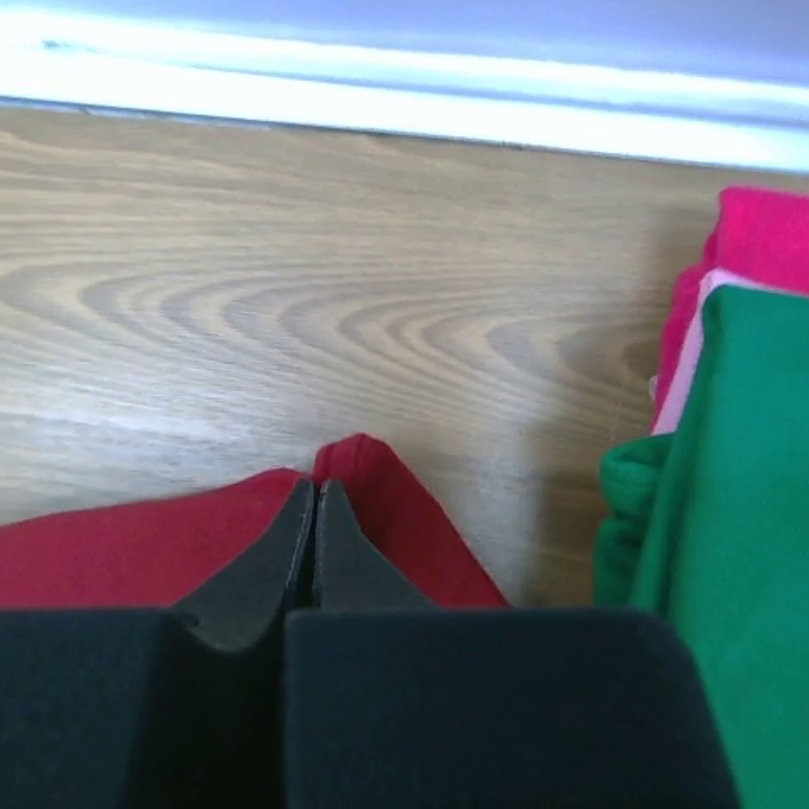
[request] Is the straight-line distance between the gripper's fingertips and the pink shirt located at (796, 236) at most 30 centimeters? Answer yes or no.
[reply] yes
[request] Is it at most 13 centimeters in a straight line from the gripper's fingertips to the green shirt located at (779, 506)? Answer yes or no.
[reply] yes
